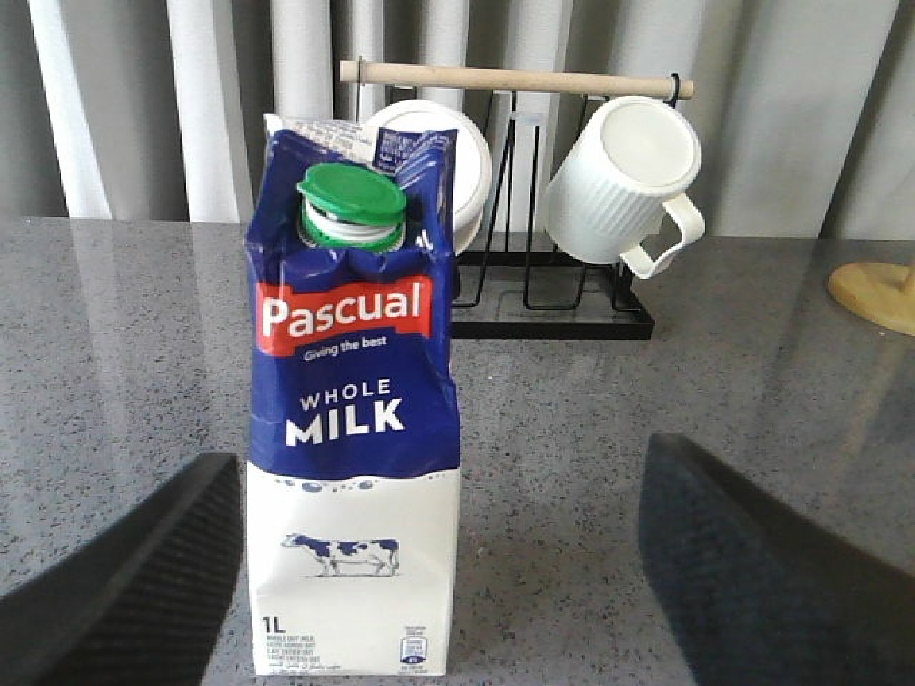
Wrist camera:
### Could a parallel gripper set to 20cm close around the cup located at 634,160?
yes

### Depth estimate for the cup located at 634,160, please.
43cm

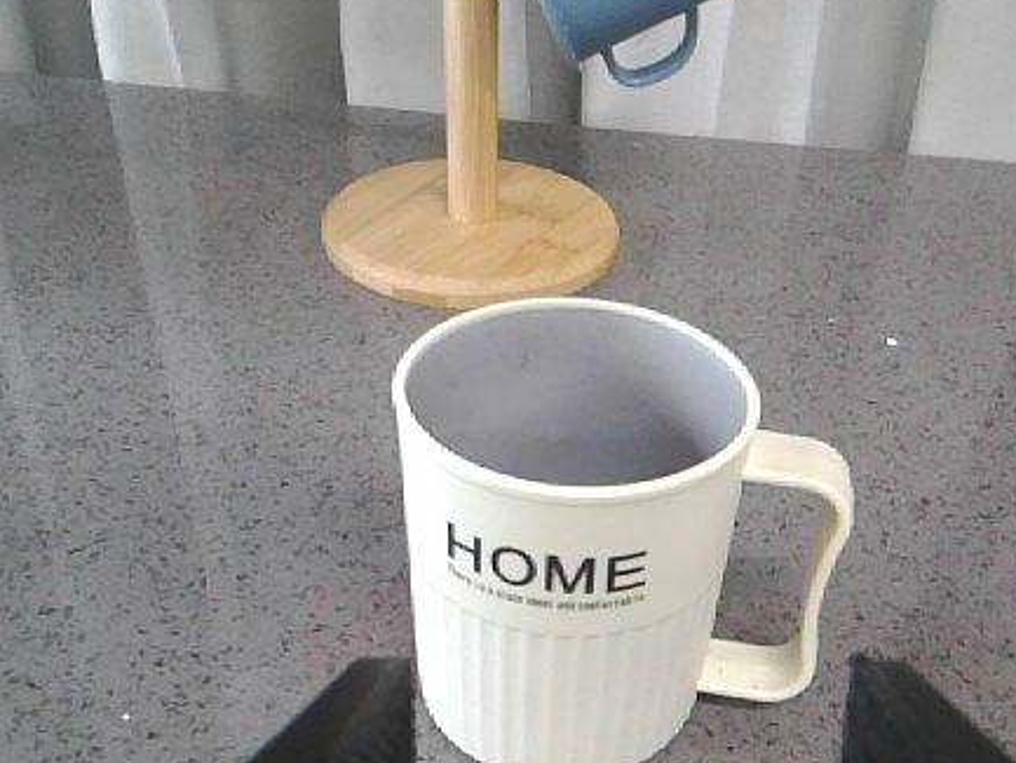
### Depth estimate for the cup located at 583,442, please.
32cm

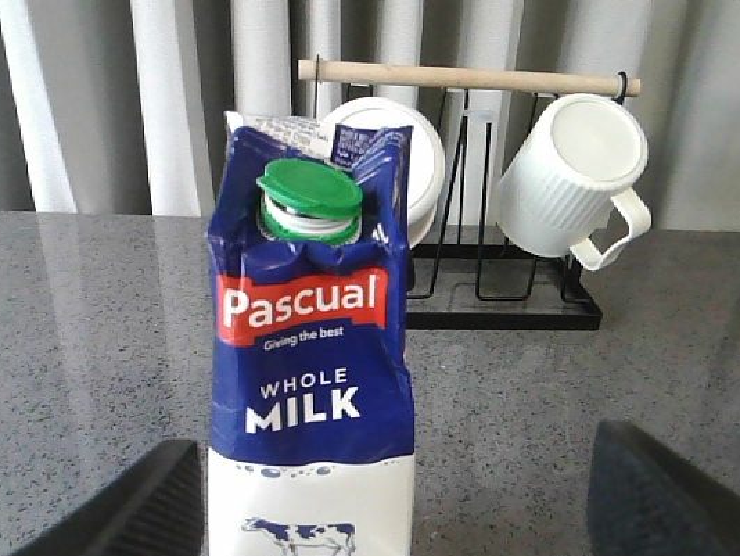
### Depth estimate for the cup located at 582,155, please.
43cm

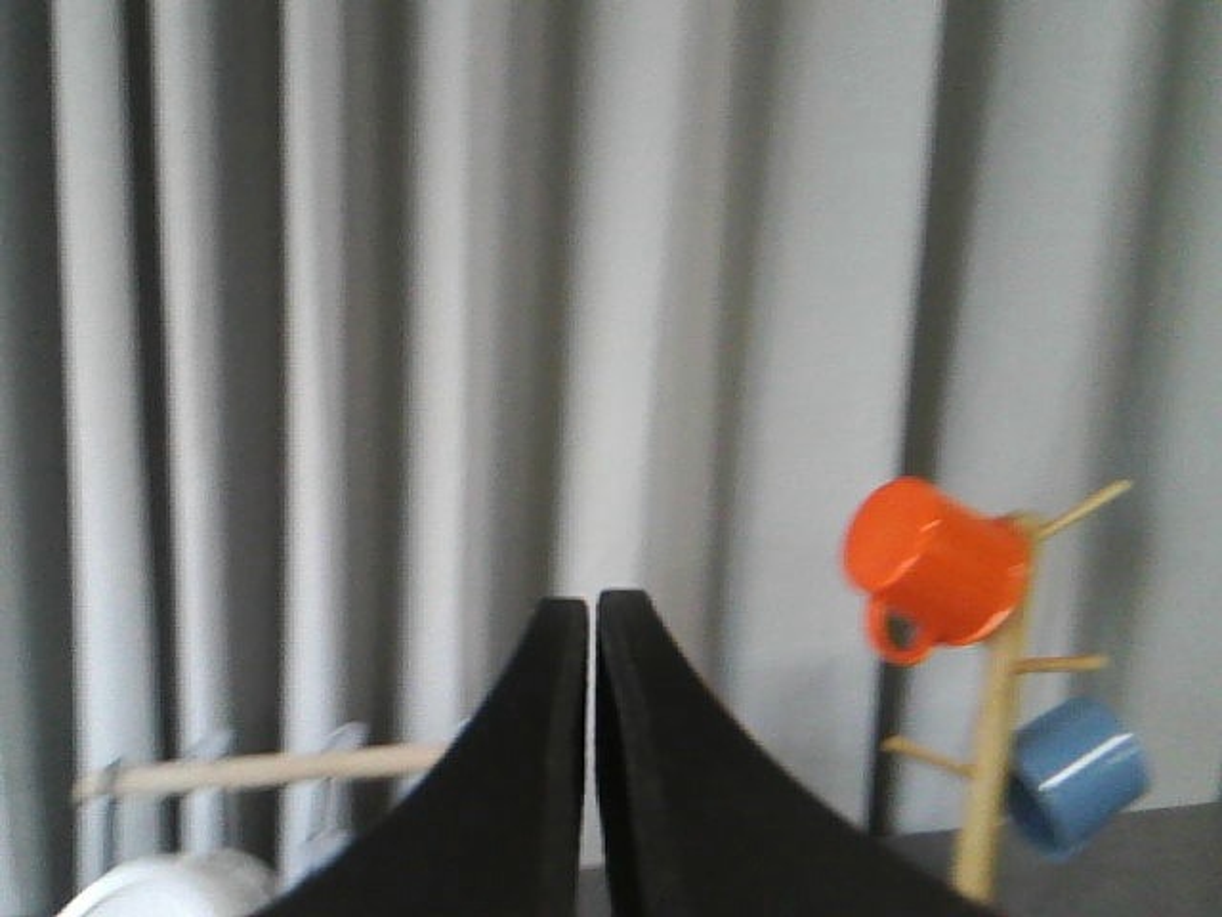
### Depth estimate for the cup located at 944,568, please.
49cm

